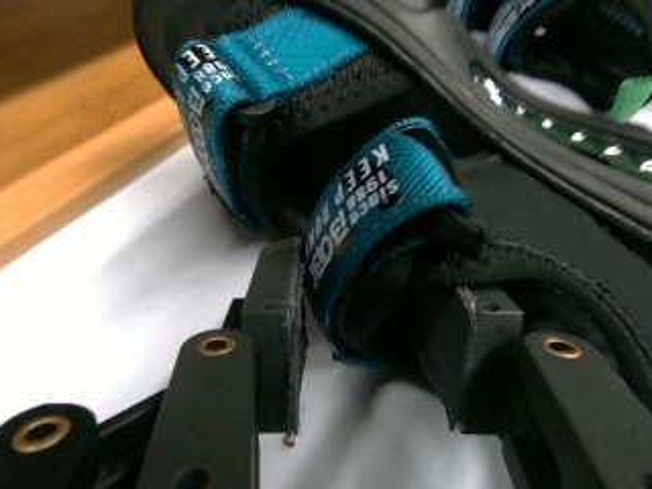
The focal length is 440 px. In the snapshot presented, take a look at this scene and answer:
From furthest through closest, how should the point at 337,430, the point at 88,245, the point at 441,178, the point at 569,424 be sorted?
the point at 88,245, the point at 337,430, the point at 441,178, the point at 569,424

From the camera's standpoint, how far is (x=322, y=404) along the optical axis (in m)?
0.130

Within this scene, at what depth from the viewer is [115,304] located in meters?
0.139

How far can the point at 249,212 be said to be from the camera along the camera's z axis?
12.2 cm

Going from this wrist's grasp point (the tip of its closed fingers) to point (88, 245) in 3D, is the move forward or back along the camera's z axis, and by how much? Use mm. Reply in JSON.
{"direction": "forward", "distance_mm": 36}

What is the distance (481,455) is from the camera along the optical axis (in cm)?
12.7

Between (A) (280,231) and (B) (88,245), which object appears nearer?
(A) (280,231)

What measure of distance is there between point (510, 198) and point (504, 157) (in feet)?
0.041

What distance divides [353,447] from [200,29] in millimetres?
115

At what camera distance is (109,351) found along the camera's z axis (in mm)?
129

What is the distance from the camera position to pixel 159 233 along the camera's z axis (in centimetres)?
15.8

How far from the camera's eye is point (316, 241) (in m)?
0.092

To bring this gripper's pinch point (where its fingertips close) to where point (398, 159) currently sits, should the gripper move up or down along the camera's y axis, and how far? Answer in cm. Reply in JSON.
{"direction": "up", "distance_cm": 2.3}

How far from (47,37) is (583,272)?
9.88 inches

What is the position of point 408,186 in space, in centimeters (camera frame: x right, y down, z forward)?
(1.5, -1.0, 7.9)

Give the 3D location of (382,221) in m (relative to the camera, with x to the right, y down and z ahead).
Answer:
(0.010, -0.004, 0.079)

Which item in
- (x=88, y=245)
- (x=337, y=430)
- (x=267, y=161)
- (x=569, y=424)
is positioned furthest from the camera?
(x=88, y=245)

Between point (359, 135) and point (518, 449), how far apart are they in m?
0.069

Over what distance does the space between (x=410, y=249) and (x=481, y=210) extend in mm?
17

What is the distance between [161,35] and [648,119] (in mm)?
271

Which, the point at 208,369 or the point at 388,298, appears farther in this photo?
the point at 388,298

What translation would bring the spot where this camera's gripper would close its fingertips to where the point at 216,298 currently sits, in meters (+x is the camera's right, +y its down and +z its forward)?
(-0.044, 0.010, 0.032)

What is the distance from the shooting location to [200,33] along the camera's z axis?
3.95 inches

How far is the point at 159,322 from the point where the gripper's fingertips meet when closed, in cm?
6.7

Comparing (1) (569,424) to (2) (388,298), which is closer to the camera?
(1) (569,424)

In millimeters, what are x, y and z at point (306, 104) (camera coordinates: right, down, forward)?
(-4, -29, 91)

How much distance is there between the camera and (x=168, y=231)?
0.159 m
